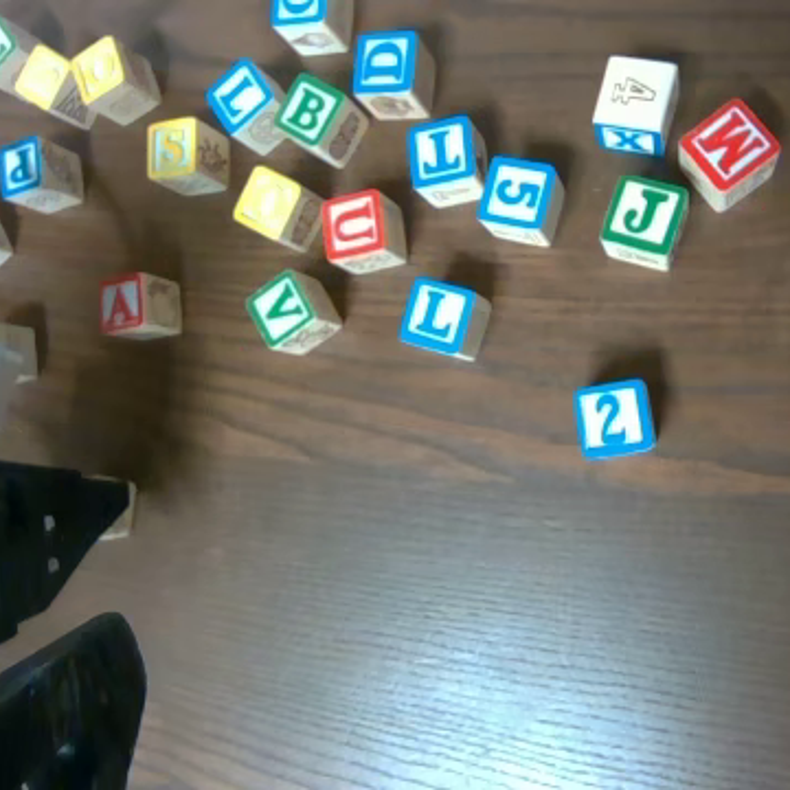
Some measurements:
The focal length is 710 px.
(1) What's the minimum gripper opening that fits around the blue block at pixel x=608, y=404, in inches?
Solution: That'd be about 1.2 inches.
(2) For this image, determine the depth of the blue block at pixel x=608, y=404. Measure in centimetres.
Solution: It's roughly 29.9 centimetres from the lens.
